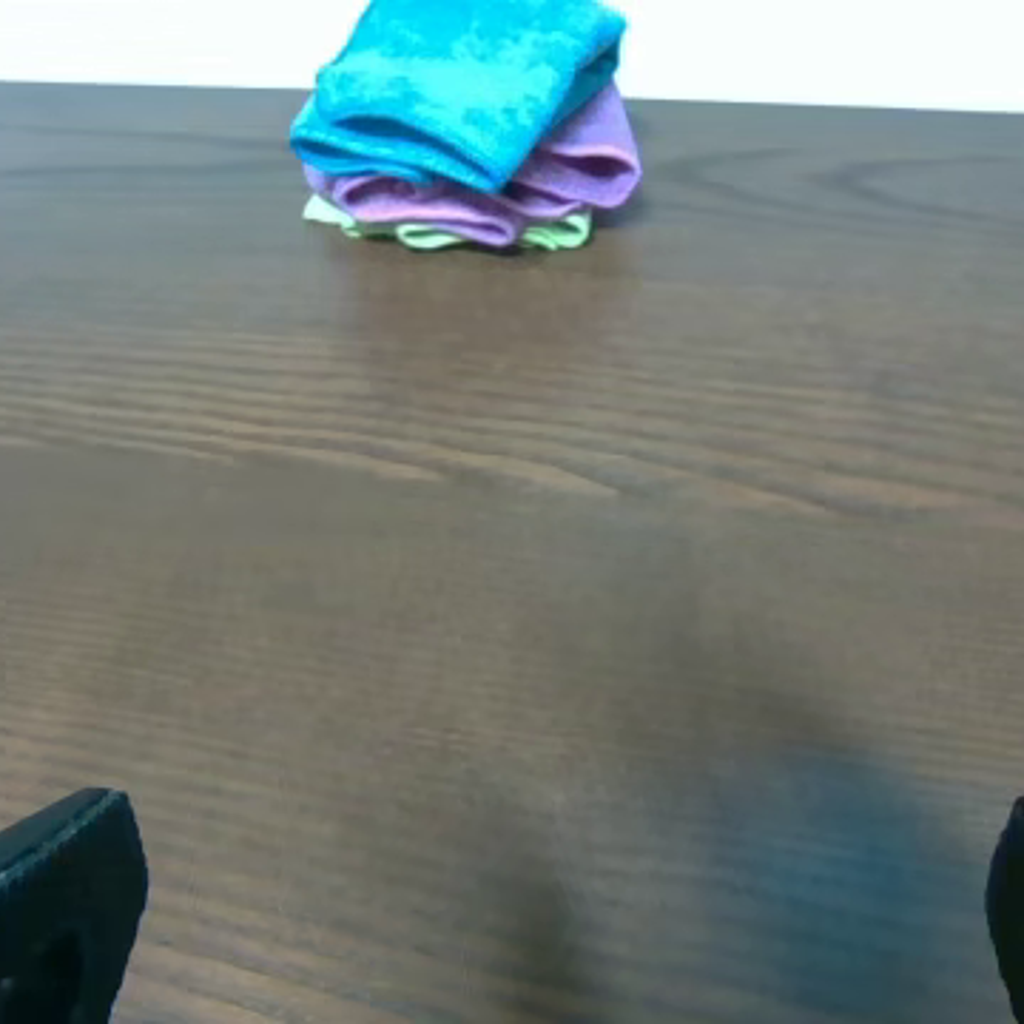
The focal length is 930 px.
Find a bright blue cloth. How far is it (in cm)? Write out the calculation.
Pixel: (453, 81)
Endpoints: (311, 96), (590, 96)
Apparent span = 590 − 311 = 279 px
Physical span ≈ 12.4 cm
Depth = focal length × physical span ÷ apparent span = 930 × 12.4 ÷ 279 = 41.3 cm
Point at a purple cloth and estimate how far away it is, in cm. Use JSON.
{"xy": [581, 172], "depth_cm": 42.6}
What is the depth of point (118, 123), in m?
0.562
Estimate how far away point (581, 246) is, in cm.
44.1
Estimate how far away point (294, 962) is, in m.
0.216
